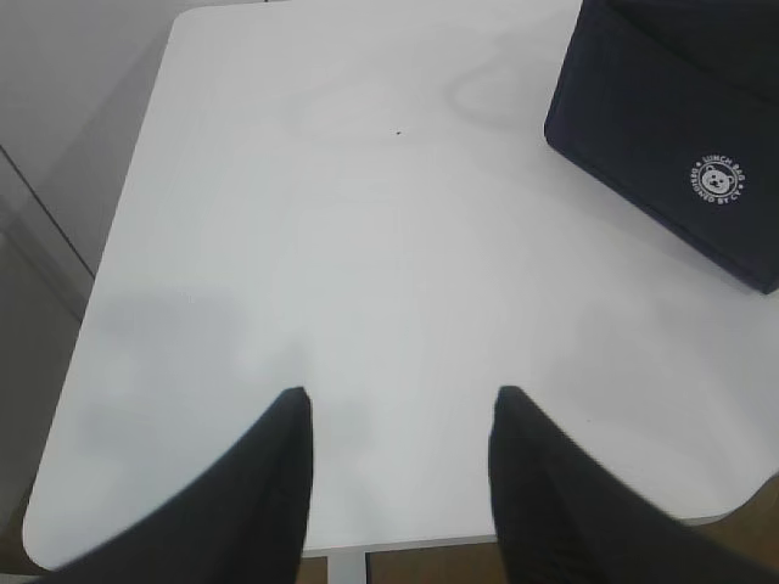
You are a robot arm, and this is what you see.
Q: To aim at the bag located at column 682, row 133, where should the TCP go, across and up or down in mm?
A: Right 170 millimeters; up 21 millimeters.
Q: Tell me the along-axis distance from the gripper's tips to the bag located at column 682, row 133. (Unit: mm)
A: 264 millimeters.
